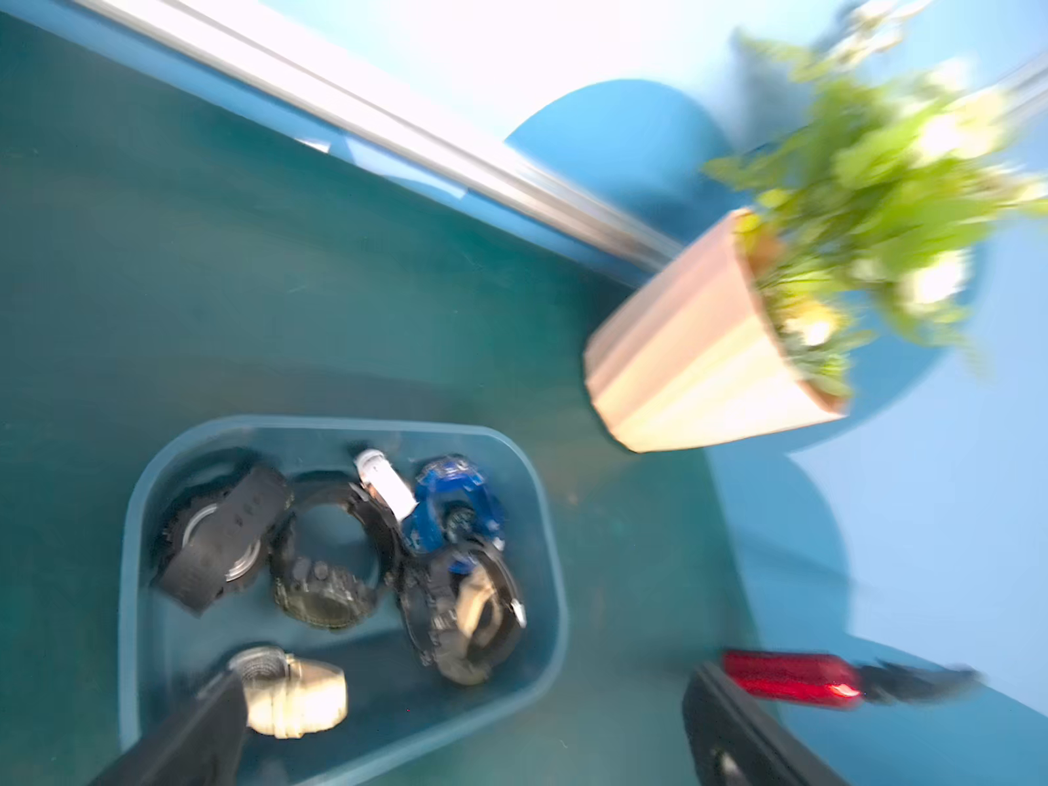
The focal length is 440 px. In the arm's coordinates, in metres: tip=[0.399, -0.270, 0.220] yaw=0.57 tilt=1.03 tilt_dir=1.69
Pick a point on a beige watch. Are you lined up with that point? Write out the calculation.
Beige watch: pixel (297, 695)
Going straight down, the gripper lands at: (256, 636)
Gap right in the image ≈ 0.010 m
Gap up in the image ≈ -0.023 m
Image right, in the arm's axes = (cos(yaw), sin(yaw)) = (cos(0.57), sin(0.57)) = (0.842, 0.540)
Image up, in the arm's axes = (-sin(yaw), cos(yaw)) = (-0.540, 0.842)
Move = gap right × image right + gap up × image up = 0.010 × (0.842, 0.540) + (-0.023) × (-0.540, 0.842) = (0.021, -0.014) m
New position = tip + move = (0.399, -0.270) + (0.021, -0.014) = (0.420, -0.284) m
Length of the move = √(0.021² + (-0.014)²) = 0.025 m
Lined up (within 0.02 m)? 0.025 ≥ 0.02, so no
